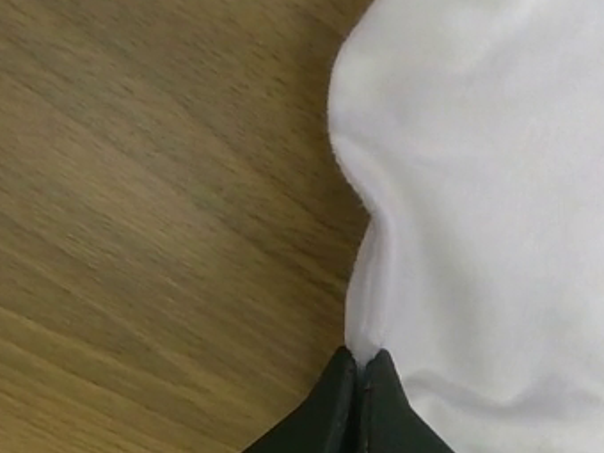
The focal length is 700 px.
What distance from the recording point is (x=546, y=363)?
164mm

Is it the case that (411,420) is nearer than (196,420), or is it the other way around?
(411,420)

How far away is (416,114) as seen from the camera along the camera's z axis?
15.0 centimetres

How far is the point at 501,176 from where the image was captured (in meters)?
0.153

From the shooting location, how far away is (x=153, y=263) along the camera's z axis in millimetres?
164

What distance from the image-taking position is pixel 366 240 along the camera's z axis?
6.29 inches

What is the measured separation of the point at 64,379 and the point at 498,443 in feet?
0.358

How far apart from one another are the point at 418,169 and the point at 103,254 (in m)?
0.074

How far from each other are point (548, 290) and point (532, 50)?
5.5cm

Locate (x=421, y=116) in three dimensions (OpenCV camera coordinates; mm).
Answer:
(26, -24, 150)

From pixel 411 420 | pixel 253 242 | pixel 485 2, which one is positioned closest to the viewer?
pixel 411 420

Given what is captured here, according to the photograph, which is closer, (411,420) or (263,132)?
(411,420)

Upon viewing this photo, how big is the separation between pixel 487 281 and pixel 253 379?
0.204 feet

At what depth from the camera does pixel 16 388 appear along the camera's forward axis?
176 millimetres

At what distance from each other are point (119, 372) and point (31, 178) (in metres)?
0.050

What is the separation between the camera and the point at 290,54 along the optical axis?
149mm

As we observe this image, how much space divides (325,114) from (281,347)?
5.7 cm

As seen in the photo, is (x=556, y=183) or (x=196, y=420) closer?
(x=556, y=183)

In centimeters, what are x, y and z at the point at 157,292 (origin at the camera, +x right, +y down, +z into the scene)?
(-3.3, 1.6, 16.7)

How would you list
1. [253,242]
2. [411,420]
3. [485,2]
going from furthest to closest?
[253,242], [485,2], [411,420]

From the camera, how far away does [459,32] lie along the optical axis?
144mm

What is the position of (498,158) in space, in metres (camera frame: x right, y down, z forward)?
(0.044, -0.015, 0.152)

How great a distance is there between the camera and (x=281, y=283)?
16.5 cm
